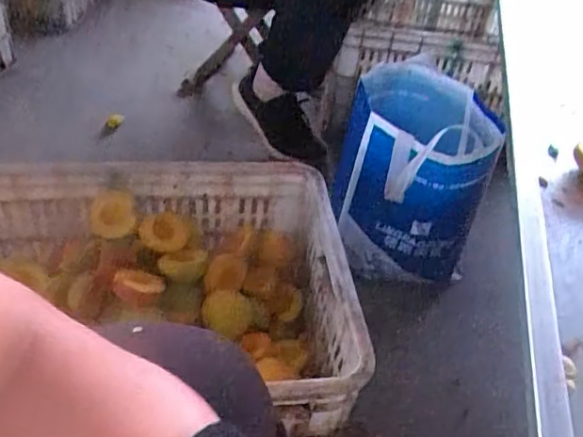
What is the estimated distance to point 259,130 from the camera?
1.459m

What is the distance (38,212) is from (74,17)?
117.7 centimetres

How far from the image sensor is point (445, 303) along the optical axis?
3.460ft

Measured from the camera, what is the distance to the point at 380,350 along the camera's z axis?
1.058m

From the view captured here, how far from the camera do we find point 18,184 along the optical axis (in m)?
0.760

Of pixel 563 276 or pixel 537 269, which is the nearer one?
pixel 537 269

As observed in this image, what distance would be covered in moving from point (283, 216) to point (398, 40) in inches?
24.57

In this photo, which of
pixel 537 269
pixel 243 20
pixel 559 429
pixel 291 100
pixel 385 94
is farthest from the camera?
pixel 243 20

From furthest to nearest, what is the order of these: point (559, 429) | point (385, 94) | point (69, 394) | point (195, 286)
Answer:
point (385, 94) → point (195, 286) → point (559, 429) → point (69, 394)

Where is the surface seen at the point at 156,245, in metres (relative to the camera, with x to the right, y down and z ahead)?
(-0.186, 0.037, 0.799)

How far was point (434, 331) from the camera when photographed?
1.014 meters

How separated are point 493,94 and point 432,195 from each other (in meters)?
0.592

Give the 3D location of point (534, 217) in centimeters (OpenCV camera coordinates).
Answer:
(20.8, -0.1, 49.6)

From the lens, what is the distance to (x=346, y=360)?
0.639 meters

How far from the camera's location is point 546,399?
0.359 metres

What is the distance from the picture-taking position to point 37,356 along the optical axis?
252mm

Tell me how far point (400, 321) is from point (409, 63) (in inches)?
19.26

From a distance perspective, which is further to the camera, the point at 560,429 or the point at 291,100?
the point at 291,100

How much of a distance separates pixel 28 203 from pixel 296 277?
1.274ft

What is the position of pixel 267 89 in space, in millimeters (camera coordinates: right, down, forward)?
(-54, -287, 1280)

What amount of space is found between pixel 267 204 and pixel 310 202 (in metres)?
0.064

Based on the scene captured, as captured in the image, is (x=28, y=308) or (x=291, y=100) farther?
(x=291, y=100)

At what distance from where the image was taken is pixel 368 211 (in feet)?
3.191
